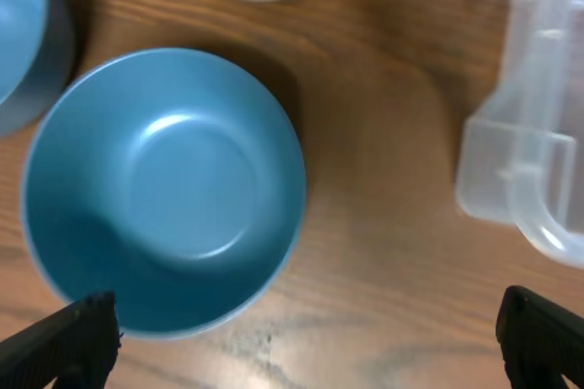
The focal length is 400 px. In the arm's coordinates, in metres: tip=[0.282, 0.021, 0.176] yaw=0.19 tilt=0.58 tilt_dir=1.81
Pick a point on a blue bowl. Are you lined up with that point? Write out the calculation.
Blue bowl: at (165, 185)
Going straight down, the gripper lands at: (307, 250)
Gap right in the picture: about -0.104 m
Gap up in the picture: about 0.045 m
Picture right, in the arm's axes = (cos(yaw), sin(yaw)) = (cos(0.19), sin(0.19)) = (0.982, 0.189)
Picture up, in the arm's axes = (-sin(yaw), cos(yaw)) = (-0.189, 0.982)
Move = gap right * picture right + gap up * picture up = -0.104 * (0.982, 0.189) + 0.045 * (-0.189, 0.982) = (-0.111, 0.025) m
New position = tip + move = (0.282, 0.021) + (-0.111, 0.025) = (0.171, 0.046) m
Distance to move = sqrt((-0.111)^2 + 0.025^2) = 0.114 m
Lined up (within 0.02 m)? 0.114 >= 0.02, so no
